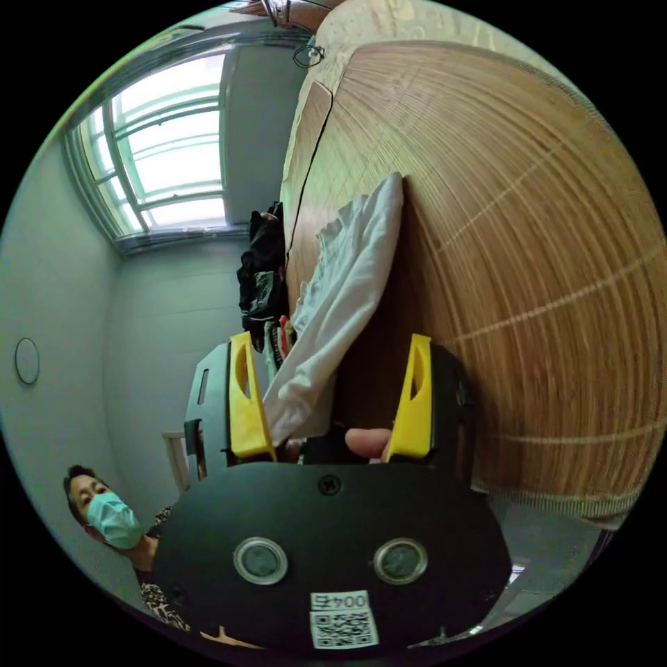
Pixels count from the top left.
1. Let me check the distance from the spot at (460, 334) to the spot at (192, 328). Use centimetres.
about 292.2 cm
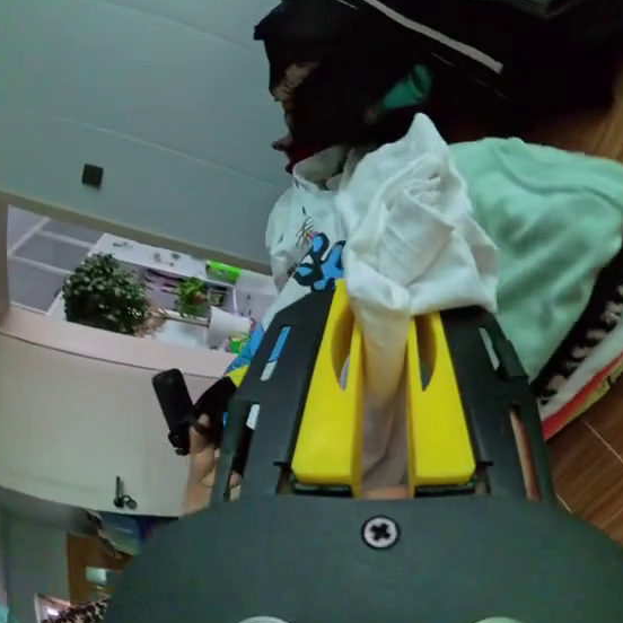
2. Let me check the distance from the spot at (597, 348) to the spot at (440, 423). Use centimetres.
about 18.4 cm
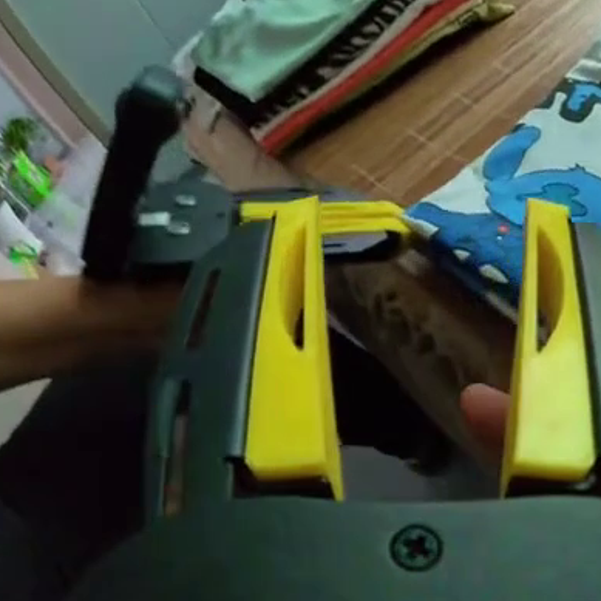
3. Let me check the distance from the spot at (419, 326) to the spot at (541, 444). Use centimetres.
about 29.3 cm
